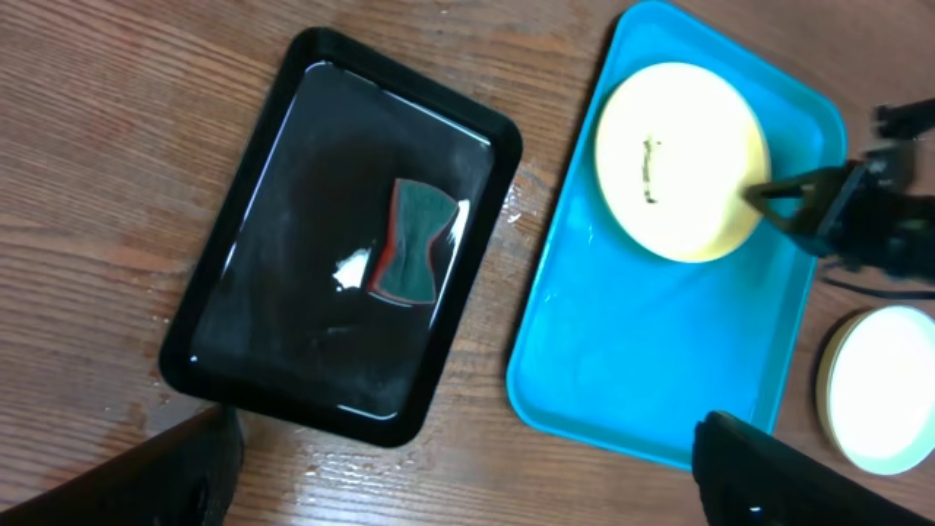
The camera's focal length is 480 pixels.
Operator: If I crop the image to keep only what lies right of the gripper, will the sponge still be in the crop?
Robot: no
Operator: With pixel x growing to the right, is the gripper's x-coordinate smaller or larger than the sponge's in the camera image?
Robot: larger
